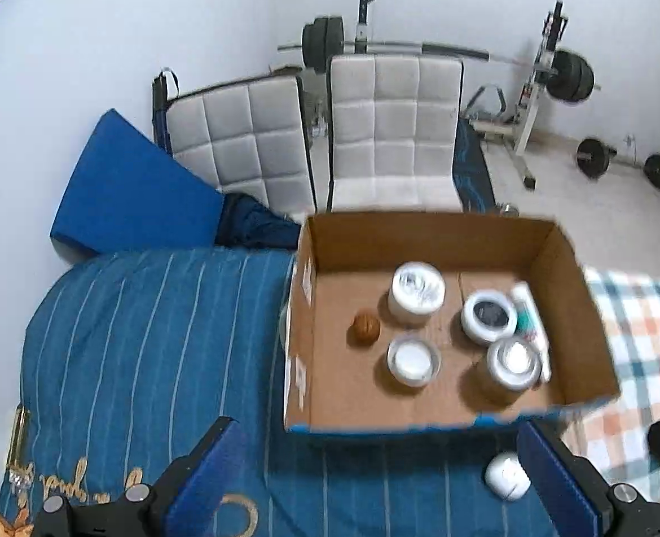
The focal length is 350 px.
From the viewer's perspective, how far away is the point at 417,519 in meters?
0.283

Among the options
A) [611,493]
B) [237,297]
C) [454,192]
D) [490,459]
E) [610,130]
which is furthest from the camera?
[610,130]

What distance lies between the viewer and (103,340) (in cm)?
41.7

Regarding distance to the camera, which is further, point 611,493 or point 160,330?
point 160,330

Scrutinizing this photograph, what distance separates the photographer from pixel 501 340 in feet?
1.131

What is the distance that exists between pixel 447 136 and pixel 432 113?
0.304ft

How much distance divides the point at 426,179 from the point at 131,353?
0.979 m

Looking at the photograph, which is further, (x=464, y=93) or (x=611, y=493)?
(x=464, y=93)

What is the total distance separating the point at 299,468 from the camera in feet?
1.080

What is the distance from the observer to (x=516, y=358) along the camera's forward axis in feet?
1.079

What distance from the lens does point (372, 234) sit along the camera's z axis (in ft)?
1.418

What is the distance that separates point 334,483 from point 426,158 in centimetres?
98.4

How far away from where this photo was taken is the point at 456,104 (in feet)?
2.963

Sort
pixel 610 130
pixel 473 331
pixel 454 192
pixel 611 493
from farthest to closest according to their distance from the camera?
pixel 610 130
pixel 454 192
pixel 473 331
pixel 611 493

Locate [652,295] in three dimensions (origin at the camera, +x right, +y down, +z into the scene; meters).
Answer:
(0.569, 0.023, 0.416)

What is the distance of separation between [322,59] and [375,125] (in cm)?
71.7

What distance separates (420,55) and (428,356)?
85.8cm

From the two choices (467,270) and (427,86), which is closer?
(467,270)

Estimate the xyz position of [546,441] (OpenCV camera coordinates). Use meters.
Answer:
(0.064, 0.051, 0.079)

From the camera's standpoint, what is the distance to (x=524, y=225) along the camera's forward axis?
0.398m

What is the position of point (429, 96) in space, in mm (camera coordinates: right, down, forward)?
(270, -514, 901)

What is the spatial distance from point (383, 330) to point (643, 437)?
0.407 meters

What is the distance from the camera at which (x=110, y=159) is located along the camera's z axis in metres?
0.575
